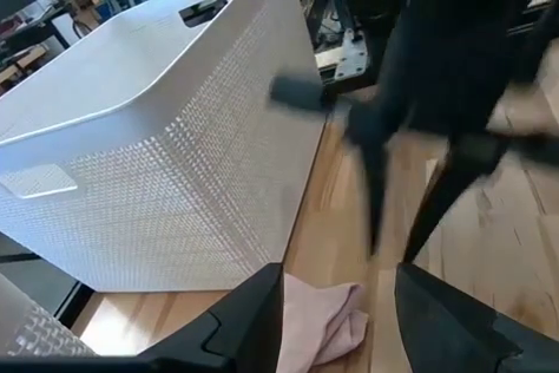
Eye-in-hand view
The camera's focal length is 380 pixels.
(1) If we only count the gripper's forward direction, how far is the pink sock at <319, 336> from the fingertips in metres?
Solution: 0.150 m
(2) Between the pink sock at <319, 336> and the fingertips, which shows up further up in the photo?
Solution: the fingertips
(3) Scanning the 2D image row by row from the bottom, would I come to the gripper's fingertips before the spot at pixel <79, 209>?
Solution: yes
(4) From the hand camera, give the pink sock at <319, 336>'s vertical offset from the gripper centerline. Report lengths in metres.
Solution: down 0.134 m
